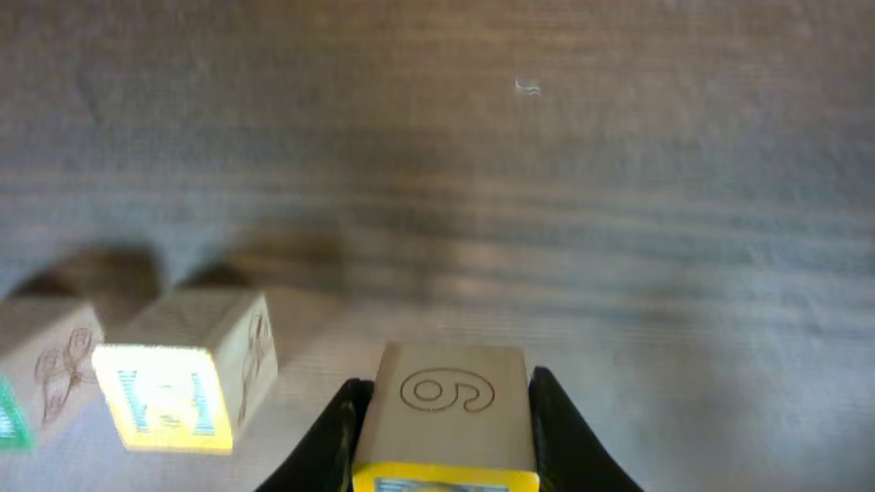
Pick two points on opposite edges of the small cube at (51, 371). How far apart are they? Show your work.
Physical size ~ 4.0 cm
Endpoints: (51, 298), (51, 435)
Size in the image = 435 - 298 = 137 px
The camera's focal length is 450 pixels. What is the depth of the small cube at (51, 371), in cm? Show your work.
Depth = focal length * physical size / size in the image = 450 * 4.0 / 137 = 13.1 cm
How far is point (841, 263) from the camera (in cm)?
11.4
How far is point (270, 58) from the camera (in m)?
0.10
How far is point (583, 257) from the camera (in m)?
0.12
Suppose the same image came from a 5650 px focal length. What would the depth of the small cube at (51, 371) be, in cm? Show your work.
Depth = focal length * physical size / size in the image = 5650 * 4.0 / 137 = 165.0 cm
